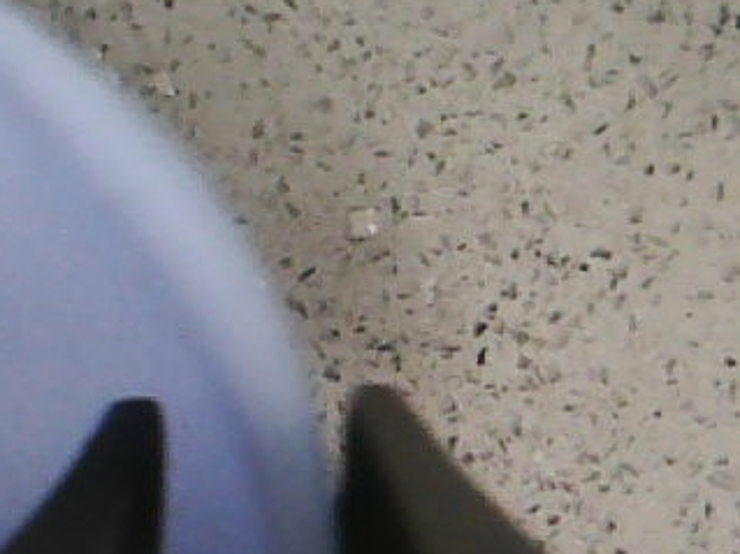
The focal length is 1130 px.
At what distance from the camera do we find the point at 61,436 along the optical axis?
0.158 meters

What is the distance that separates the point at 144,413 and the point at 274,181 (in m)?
0.086

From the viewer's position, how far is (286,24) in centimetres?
19.0

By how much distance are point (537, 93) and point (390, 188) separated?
2.9cm

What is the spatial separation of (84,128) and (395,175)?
0.214 feet

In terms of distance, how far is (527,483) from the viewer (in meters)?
0.191

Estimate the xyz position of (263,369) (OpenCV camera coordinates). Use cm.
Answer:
(-1.4, 1.2, 15.3)

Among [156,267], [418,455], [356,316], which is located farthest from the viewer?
[356,316]

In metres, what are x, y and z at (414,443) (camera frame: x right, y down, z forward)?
(0.004, 0.015, 0.104)

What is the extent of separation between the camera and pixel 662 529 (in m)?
0.191

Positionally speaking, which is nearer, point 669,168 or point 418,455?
point 418,455

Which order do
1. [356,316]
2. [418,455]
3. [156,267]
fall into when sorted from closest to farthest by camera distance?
[418,455]
[156,267]
[356,316]

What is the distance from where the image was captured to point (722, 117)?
19.1 centimetres

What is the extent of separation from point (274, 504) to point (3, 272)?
0.164 ft

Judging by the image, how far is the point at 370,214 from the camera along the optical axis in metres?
0.190

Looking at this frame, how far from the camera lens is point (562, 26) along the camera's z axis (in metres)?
0.191

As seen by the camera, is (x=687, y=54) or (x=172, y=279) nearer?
(x=172, y=279)

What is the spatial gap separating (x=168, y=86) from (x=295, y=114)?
22 mm

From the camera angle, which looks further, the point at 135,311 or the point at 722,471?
the point at 722,471

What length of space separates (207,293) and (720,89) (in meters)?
0.094

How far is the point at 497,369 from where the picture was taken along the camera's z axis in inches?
7.51

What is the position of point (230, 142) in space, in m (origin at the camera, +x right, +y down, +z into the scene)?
(-0.023, -0.023, 0.190)

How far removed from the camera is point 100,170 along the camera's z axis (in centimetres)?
13.4
